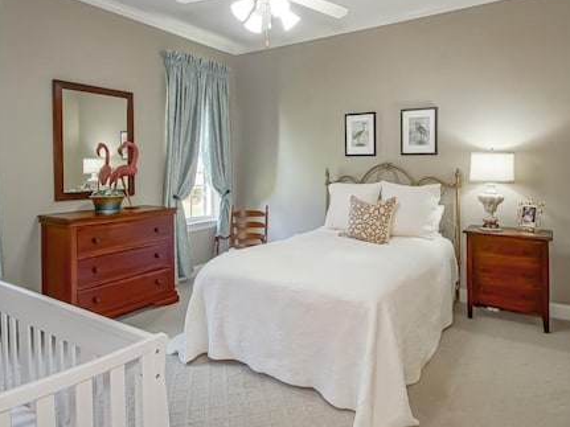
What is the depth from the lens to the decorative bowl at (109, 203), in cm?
336.7
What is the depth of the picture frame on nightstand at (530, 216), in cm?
328.1
